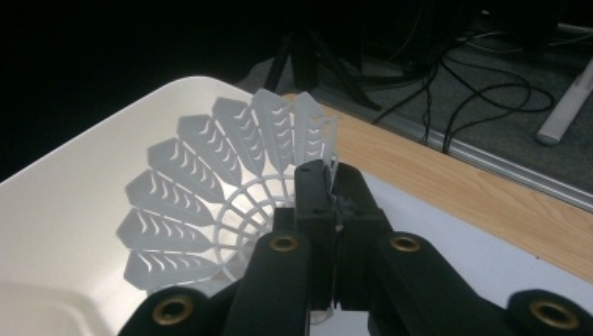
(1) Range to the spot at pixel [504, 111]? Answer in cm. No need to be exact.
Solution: 135 centimeters.
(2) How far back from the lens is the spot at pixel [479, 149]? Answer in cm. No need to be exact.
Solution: 123 centimeters.
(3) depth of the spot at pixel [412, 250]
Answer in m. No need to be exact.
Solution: 0.07 meters.
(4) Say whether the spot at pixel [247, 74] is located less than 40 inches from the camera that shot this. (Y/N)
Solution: N.
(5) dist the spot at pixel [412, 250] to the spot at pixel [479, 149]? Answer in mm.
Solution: 1329 millimeters.
